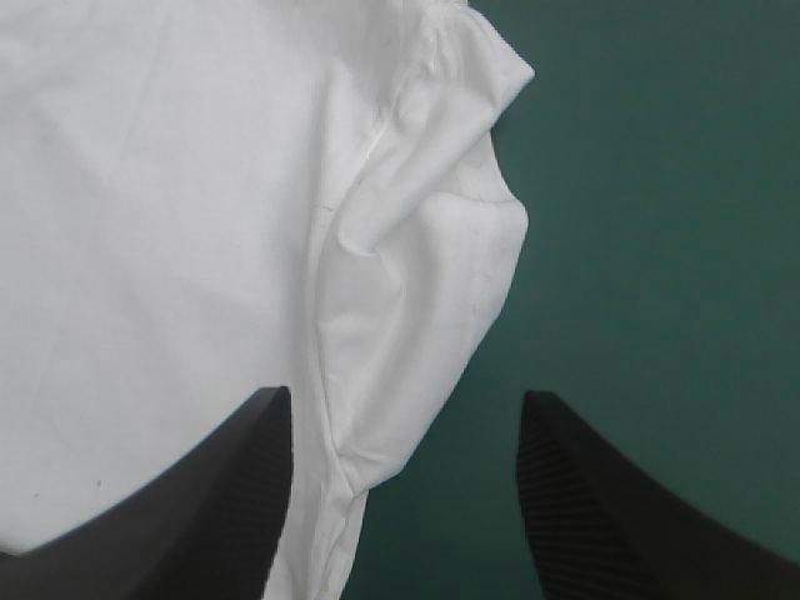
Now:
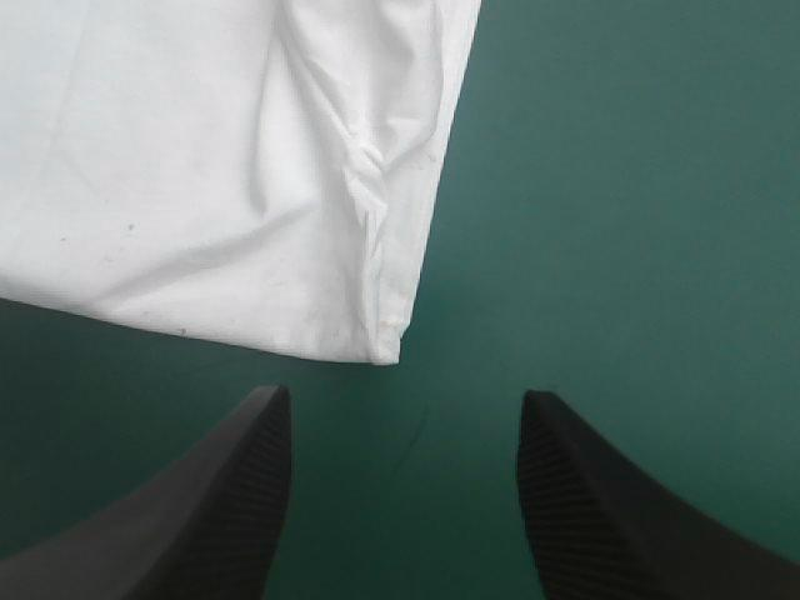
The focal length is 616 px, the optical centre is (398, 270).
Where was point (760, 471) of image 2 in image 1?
out of view
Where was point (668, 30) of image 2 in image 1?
[597, 301]
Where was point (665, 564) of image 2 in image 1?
on the gripper
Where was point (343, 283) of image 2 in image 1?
[295, 533]
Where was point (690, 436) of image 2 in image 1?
out of view
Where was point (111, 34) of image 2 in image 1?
[103, 307]
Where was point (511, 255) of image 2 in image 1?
[455, 508]
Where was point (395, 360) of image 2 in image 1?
out of view
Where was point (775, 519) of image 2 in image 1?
out of view
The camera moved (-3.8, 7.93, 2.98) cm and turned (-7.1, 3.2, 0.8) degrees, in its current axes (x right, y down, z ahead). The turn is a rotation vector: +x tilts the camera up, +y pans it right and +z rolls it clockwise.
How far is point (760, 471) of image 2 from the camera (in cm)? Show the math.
In image 1: out of view, so can't triangulate
Depth by eye ≈ 27.3 cm
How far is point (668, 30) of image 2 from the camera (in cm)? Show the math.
In image 1: (597, 301)
Lens distortion: small
With the camera's turn undone = (597, 301) rotated by (7.1, -3.2, -0.8) degrees = (560, 222)
Shift in y = 222 - 30 = 192 px
Pixels from centre = 222 - 270 = -48 px
Depth = (focal length · move down - pixels from centre · move ahead) / shift = (616 · 7.93 - (-48) · 2.98) / 192 = (4884.88 - (-143.04)) / 192 = 5027.92 / 192 = 26.2 cm
